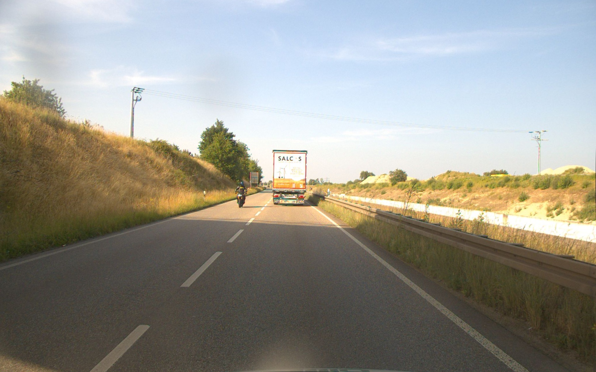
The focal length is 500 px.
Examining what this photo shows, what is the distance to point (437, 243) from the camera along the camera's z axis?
10.0 m

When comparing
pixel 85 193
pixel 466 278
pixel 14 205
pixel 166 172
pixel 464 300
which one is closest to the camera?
pixel 464 300

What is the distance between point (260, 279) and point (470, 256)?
3607mm

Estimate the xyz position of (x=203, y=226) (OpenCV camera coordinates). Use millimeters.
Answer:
(-3727, 1561, 18819)

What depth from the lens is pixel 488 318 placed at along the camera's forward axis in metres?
5.94

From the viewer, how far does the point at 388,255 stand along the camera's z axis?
37.2ft

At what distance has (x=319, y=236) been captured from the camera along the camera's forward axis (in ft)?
50.5

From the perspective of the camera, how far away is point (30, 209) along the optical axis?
54.1 feet

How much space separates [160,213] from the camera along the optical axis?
2294 cm

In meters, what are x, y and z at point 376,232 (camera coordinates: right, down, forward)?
(2.17, 1.38, 14.77)

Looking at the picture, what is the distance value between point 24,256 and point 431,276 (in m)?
8.35

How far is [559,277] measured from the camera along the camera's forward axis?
5.70m

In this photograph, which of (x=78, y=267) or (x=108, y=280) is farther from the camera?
(x=78, y=267)

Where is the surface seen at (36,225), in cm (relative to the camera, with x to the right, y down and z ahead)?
(-730, 110, 1372)

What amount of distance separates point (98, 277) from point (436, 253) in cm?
569

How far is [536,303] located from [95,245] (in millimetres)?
10637

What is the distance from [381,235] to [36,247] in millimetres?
8562

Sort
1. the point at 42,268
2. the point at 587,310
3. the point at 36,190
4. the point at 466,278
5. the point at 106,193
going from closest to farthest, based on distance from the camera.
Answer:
the point at 587,310 < the point at 466,278 < the point at 42,268 < the point at 36,190 < the point at 106,193

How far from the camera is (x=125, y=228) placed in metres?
17.4

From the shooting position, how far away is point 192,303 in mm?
6474

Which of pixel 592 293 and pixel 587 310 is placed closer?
pixel 592 293

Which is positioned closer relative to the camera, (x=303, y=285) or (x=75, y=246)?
(x=303, y=285)

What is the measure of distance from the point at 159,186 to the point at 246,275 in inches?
1280
